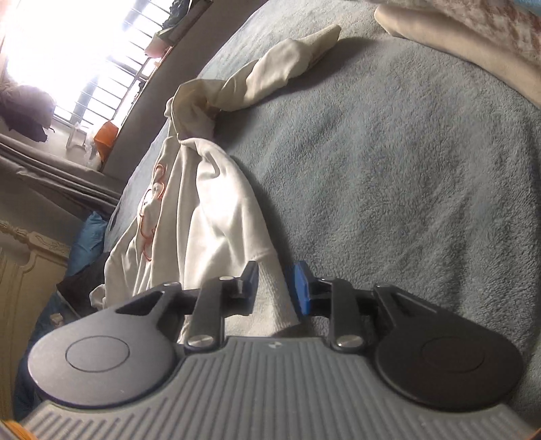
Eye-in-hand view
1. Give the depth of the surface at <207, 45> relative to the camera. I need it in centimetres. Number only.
116.0
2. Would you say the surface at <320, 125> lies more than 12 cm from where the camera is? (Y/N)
Y.
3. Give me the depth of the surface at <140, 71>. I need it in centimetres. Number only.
168.4
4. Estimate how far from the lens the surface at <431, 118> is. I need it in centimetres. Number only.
14.7
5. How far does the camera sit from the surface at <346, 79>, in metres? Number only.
0.225
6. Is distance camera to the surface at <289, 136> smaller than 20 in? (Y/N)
Y.
